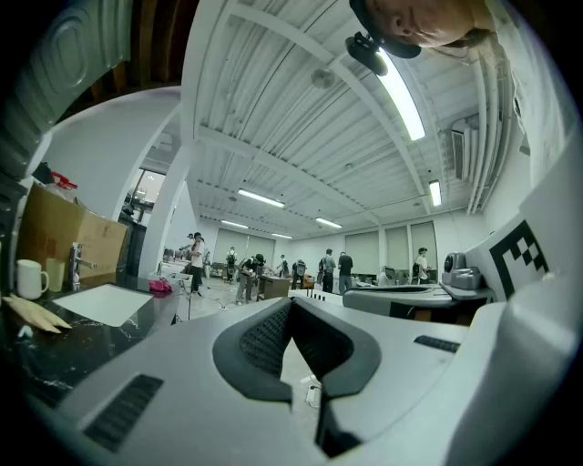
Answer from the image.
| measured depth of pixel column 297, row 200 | 400 cm |
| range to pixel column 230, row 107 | 145 cm |
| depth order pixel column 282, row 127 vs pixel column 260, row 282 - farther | pixel column 260, row 282 |
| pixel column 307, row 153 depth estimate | 228 cm |
